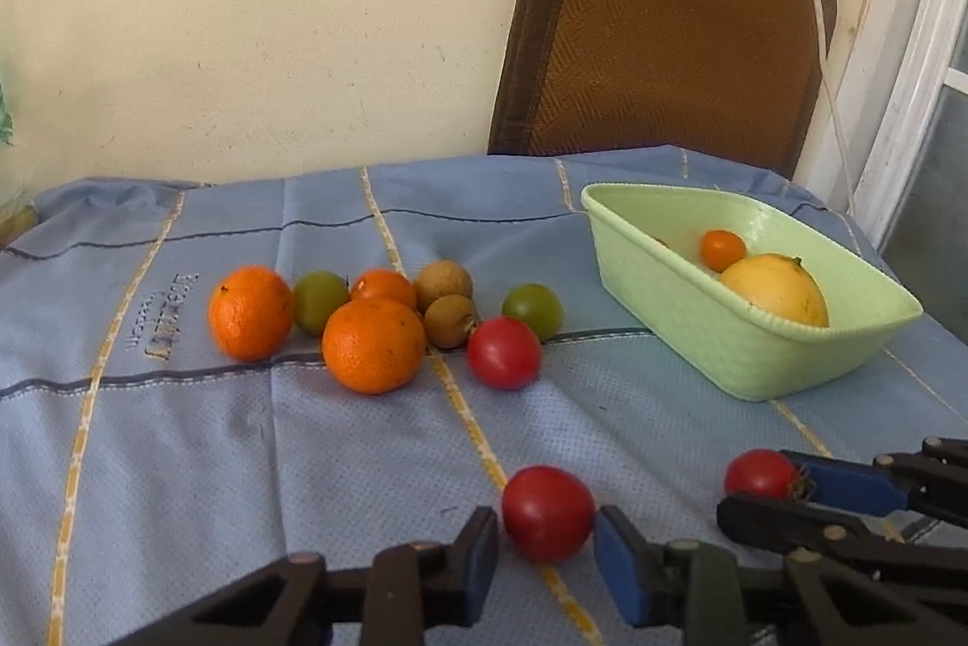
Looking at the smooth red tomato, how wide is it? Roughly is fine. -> 26 millimetres.
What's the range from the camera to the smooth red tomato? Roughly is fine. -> 142 millimetres.
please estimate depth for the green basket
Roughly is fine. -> 230 millimetres.
